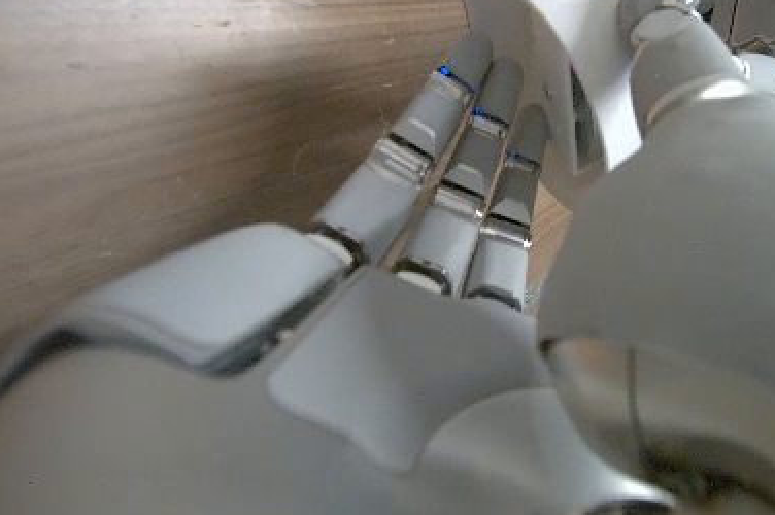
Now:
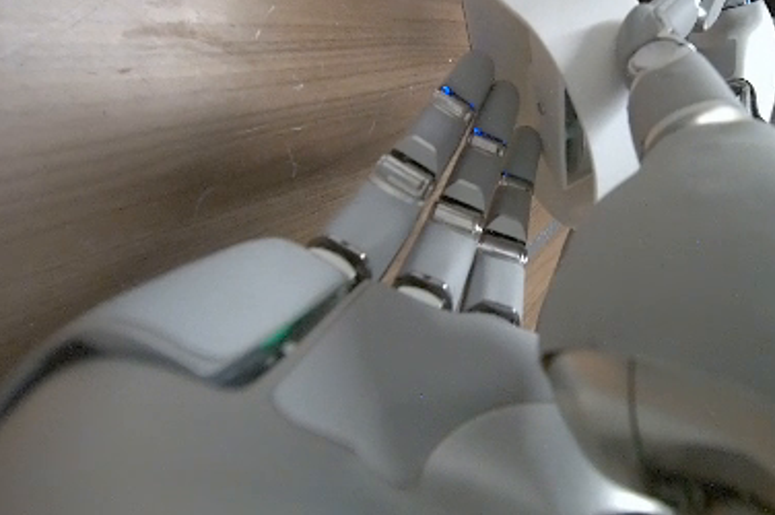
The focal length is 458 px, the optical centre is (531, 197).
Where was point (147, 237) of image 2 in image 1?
[250, 191]
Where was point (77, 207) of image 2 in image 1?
[187, 158]
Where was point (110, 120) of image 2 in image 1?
[214, 73]
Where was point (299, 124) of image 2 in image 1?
[389, 81]
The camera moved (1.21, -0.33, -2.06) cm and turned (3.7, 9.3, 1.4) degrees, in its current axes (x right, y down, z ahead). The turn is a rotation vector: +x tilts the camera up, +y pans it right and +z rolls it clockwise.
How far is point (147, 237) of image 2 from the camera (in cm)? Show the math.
In image 1: (250, 191)
Lens distortion: small
Corrected for the turn = (250, 191) rotated by (-3.7, -9.3, -1.4) degrees = (135, 231)
Disparity in x = 135 − 147 = -12 px
Pixels from centre = 135 − 531 = -396 px
Depth = (focal length × move right − pixels from centre × move ahead) ÷ disparity = (458 × 1.21 − (-396) × (-2.06)) ÷ (-12) = (554.18 − 815.76) ÷ (-12) = -261.58 ÷ (-12) = 21.8 cm
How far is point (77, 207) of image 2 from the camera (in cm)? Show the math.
In image 1: (187, 158)
Lens distortion: small
Corrected for the turn = (187, 158) rotated by (-3.7, -9.3, -1.4) degrees = (54, 195)
Disparity in x = 54 − 77 = -23 px
Pixels from centre = 54 − 531 = -477 px
Depth = (focal length × move right − pixels from centre × move ahead) ÷ disparity = (458 × 1.21 − (-477) × (-2.06)) ÷ (-23) = (554.18 − 982.62) ÷ (-23) = -428.44 ÷ (-23) = 18.6 cm
